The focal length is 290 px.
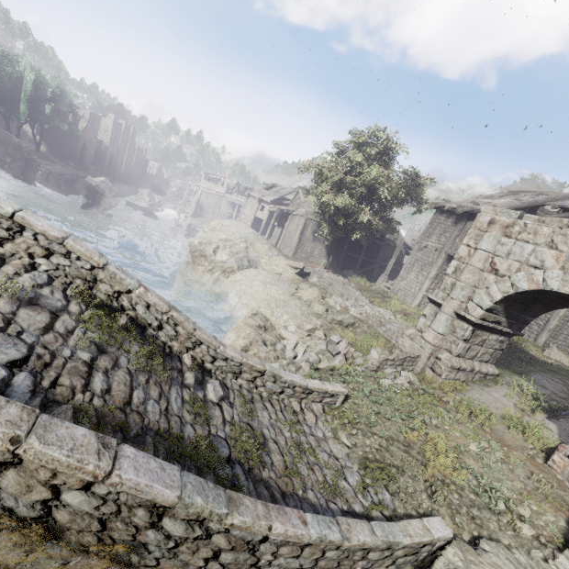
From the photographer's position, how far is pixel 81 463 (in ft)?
7.76

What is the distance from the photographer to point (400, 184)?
84.1 ft

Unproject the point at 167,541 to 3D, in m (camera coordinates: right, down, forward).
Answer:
(-1.24, 2.72, 3.11)

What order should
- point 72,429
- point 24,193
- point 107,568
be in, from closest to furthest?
1. point 72,429
2. point 107,568
3. point 24,193

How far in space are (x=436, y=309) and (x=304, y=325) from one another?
17.7ft

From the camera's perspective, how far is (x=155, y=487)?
272cm

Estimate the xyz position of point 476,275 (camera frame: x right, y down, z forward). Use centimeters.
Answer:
(672, -31, 1033)

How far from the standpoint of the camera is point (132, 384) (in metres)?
4.46

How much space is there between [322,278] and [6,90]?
4814cm

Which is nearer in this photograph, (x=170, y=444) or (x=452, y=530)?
(x=170, y=444)

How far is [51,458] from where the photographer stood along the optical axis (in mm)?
2255

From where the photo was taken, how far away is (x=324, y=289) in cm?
2062

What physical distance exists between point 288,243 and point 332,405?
93.6 ft

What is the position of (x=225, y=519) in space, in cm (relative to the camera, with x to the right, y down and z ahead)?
(-65, 259, 324)

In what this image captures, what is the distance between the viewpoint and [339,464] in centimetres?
678

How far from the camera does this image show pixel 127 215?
37.1 meters

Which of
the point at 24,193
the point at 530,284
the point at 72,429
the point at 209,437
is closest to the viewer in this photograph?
the point at 72,429

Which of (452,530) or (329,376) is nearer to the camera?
(452,530)

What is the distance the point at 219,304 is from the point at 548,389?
15.8 metres

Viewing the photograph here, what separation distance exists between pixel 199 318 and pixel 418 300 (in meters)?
14.8

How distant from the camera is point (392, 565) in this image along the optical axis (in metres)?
5.16

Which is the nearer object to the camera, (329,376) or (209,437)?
(209,437)

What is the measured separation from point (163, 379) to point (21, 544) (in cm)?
273
